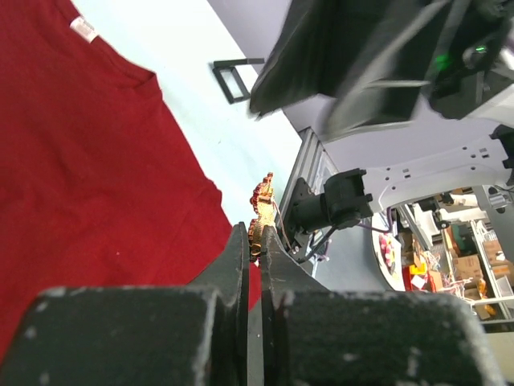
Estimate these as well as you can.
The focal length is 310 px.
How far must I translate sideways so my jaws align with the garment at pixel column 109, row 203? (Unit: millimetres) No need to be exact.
150 to the left

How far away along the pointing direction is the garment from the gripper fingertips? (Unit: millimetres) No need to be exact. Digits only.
115

